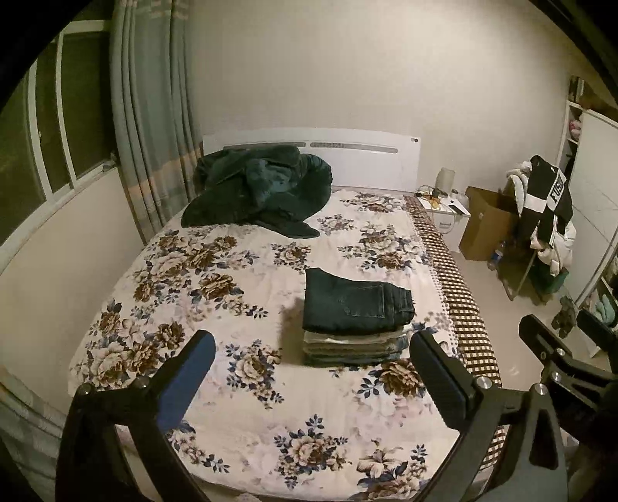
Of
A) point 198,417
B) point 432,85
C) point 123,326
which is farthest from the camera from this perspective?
point 432,85

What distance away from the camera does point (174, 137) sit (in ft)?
4.820

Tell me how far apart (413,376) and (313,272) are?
18.36 inches

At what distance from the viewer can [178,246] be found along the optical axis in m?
1.220

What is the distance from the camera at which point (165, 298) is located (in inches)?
36.54

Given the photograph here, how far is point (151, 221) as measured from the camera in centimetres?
142.6

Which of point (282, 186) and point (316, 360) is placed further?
point (282, 186)

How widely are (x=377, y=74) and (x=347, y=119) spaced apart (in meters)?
0.468

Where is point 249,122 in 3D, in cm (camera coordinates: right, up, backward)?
(-43.5, 115.9, -166.5)

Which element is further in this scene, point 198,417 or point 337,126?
point 337,126

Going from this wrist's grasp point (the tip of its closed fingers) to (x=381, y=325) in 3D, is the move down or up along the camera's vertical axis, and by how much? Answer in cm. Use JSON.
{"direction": "down", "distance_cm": 13.3}

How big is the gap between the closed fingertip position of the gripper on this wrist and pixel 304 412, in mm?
604

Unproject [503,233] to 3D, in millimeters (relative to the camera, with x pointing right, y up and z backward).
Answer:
(1724, 240, -1450)

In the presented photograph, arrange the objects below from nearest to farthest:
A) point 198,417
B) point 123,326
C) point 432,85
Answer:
1. point 198,417
2. point 123,326
3. point 432,85

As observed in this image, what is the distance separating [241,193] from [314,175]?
0.573 meters

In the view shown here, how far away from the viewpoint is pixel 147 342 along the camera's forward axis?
751mm

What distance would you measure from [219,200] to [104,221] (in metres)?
0.801

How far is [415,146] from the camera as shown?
5.065ft

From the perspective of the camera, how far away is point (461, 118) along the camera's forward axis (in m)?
1.305

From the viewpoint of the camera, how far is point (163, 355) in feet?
2.350

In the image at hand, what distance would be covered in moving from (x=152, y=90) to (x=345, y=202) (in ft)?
5.374

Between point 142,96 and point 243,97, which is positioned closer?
point 142,96

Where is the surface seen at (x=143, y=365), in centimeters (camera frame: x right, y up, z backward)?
(-59.8, -39.2, -67.4)

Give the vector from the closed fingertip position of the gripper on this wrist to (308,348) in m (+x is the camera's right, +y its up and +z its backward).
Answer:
(0.018, -0.220, -0.524)

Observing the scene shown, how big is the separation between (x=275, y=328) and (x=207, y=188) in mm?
1166

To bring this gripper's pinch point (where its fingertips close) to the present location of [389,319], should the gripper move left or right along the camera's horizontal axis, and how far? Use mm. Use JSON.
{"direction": "right", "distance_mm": 232}

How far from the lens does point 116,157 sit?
104.1 cm
